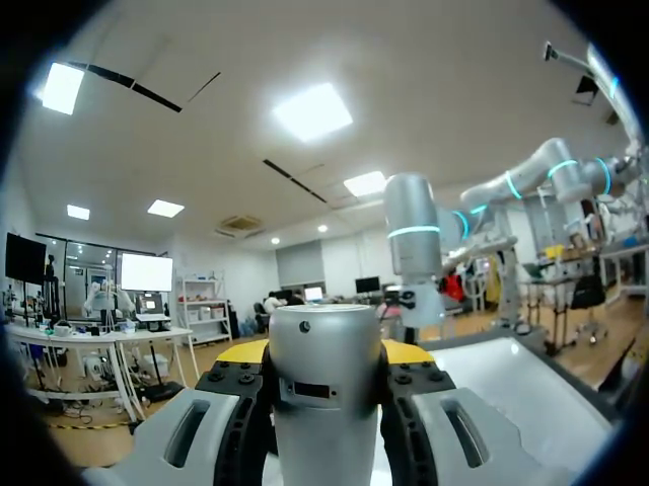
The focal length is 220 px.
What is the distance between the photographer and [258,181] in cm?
289.3

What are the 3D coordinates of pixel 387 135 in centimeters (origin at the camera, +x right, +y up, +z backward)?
(69.2, 137.3, -222.9)

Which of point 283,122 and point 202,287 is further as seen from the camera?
point 202,287

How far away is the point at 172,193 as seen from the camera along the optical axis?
2614 millimetres

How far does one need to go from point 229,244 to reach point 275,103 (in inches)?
177.61

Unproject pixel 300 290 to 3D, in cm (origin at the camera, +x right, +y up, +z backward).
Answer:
(-79.1, -108.8, -578.1)

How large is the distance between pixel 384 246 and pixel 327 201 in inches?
84.53

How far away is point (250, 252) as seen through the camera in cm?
587.9

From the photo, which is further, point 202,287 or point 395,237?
point 202,287

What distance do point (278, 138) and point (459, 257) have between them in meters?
2.126

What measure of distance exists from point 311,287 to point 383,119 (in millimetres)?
4572

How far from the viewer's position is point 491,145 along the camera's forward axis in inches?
87.52

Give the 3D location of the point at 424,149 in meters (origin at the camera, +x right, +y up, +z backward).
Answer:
(1.295, 1.385, -2.504)

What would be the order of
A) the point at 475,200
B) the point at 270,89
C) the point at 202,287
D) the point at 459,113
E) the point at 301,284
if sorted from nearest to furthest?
the point at 475,200, the point at 270,89, the point at 459,113, the point at 202,287, the point at 301,284

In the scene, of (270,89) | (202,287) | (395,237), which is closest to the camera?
(395,237)

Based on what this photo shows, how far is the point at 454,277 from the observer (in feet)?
12.254

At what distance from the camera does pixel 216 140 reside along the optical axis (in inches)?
73.76

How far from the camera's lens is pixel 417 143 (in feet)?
7.795

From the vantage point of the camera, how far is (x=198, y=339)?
12.008 feet

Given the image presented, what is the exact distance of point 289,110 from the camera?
64.20 inches

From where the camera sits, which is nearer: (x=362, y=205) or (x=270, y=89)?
(x=270, y=89)

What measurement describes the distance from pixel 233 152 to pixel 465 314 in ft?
16.291

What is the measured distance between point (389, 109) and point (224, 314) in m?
5.149
